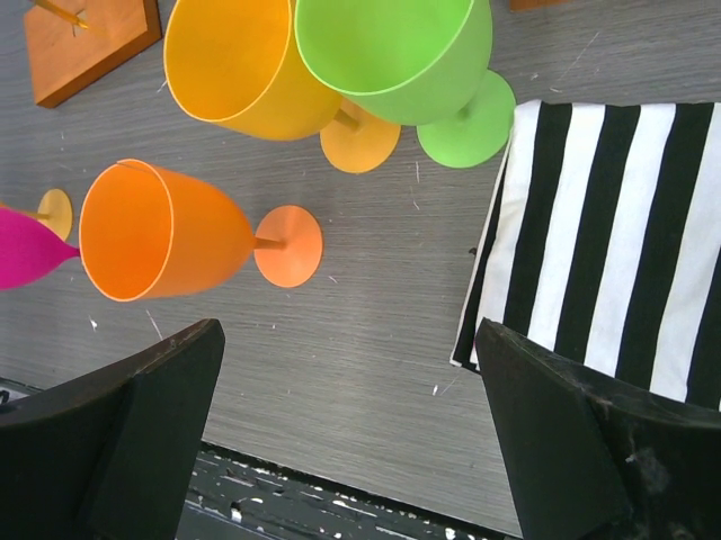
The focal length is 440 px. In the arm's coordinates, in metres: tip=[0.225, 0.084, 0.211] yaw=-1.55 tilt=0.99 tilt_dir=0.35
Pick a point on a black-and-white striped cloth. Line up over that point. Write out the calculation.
Black-and-white striped cloth: pixel (597, 259)
Spot straight below the gripper: (469, 309)
Error right in the picture ≈ 0.083 m
Error up in the picture ≈ 0.033 m
Picture right, in the arm's axes = (cos(yaw), sin(yaw)) = (cos(-1.55), sin(-1.55)) = (0.021, -1.000)
Picture up, in the arm's axes = (-sin(yaw), cos(yaw)) = (1.000, 0.021)
Move = error right · picture right + error up · picture up = 0.083 · (0.021, -1.000) + 0.033 · (1.000, 0.021) = (0.035, -0.082) m
Target = tip + move = (0.225, 0.084) + (0.035, -0.082) = (0.260, 0.002) m
Distance to move = √(0.035² + (-0.082)²) = 0.089 m
Already lined up (within 0.02 m)? 0.089 ≥ 0.02, so no
